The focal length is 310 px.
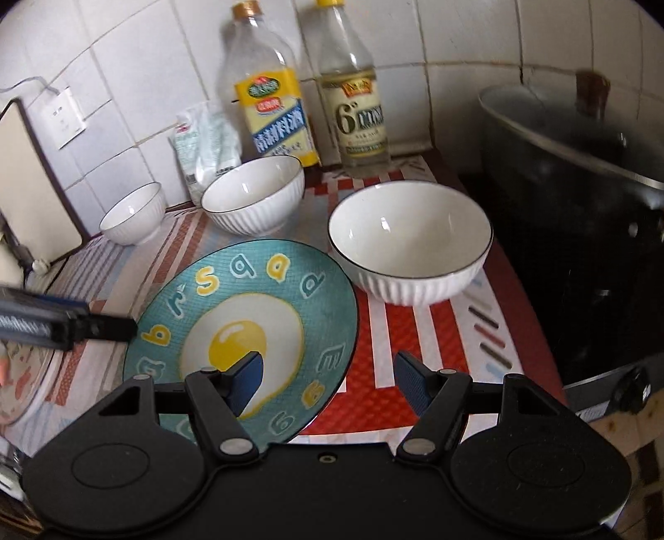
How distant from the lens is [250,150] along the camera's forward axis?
15.59 inches

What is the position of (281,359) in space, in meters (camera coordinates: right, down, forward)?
(-0.033, 0.052, 0.219)

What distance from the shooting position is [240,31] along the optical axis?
282 mm

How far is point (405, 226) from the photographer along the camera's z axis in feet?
0.812

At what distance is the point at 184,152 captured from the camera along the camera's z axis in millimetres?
380

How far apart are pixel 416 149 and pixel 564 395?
37.2 centimetres

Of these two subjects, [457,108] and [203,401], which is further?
[457,108]

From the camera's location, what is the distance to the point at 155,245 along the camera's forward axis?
394 mm

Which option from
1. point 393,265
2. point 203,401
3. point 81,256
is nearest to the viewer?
point 203,401

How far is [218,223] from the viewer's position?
299 mm

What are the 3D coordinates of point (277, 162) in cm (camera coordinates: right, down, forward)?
(-6.0, -15.0, 34.5)

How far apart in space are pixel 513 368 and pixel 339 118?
31.3 centimetres

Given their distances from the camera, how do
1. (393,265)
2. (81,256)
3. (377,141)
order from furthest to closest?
(81,256)
(377,141)
(393,265)

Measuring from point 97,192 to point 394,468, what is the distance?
63.3cm

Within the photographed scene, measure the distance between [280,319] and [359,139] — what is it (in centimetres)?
23.4

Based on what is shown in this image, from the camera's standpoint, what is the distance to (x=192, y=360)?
235 mm

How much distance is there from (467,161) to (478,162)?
19mm

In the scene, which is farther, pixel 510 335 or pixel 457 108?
pixel 457 108

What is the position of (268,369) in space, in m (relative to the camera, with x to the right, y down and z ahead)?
(-0.042, 0.058, 0.216)

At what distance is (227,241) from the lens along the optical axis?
0.347m

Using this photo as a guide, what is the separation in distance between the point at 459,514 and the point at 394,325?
0.624ft

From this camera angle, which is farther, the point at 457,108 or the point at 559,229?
the point at 457,108

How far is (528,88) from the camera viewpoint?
269 millimetres
